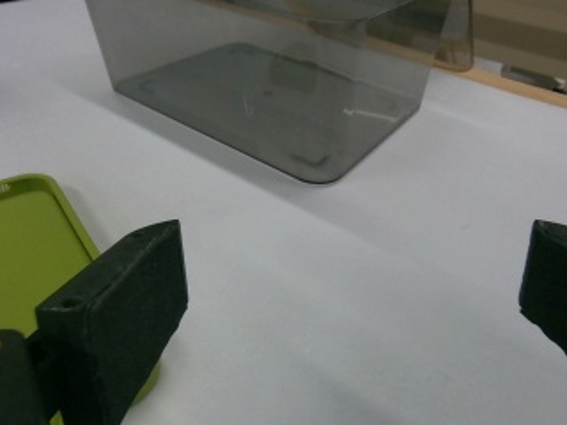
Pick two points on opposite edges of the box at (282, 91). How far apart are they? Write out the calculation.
True size ≈ 24.5 cm
Endpoints: (117, 91), (422, 91)
Apparent size = 422 − 117 = 305 px
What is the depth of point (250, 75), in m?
0.219
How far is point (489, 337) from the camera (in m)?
0.170
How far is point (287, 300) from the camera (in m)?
0.177
